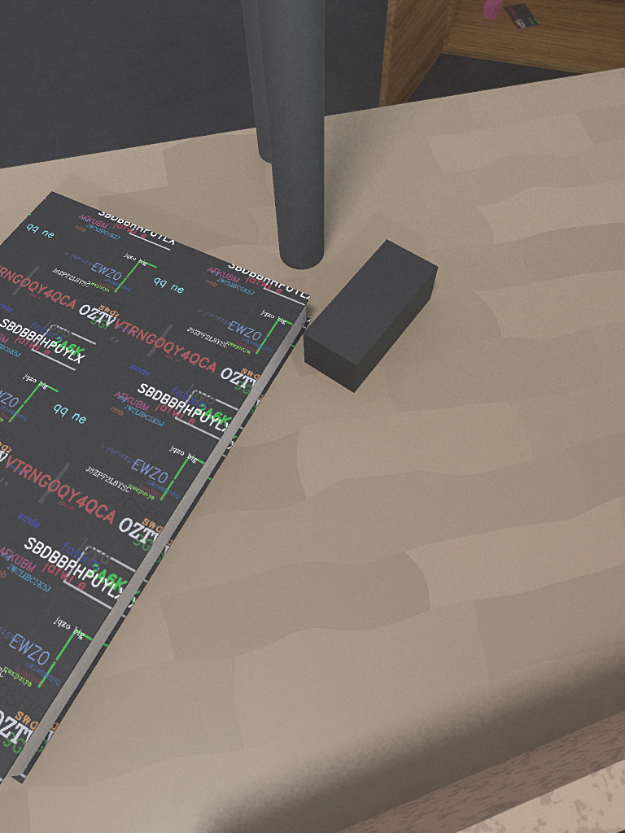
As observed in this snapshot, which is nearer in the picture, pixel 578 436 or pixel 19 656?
pixel 19 656

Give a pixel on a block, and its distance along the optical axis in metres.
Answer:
(369, 315), 0.261 metres

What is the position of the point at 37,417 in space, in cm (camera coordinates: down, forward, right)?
(0.0, 24.7, -10.8)

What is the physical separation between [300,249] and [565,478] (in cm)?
15.2

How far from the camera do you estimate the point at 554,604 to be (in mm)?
229

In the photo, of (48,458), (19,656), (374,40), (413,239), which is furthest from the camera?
(374,40)

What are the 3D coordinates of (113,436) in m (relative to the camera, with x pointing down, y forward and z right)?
(0.008, 0.243, -0.077)

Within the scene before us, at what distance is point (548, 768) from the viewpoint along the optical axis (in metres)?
0.17

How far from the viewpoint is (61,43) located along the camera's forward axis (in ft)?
4.80

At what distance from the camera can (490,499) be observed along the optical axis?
0.811 ft

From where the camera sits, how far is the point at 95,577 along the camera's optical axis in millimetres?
218

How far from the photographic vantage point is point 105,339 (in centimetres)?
26.3

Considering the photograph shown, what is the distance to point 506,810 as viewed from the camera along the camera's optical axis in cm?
13.7

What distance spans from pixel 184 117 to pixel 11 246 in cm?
120.2

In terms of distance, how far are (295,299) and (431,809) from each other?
0.19 meters

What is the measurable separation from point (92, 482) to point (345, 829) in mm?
145

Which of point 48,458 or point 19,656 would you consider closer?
point 19,656

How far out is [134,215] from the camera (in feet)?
1.05
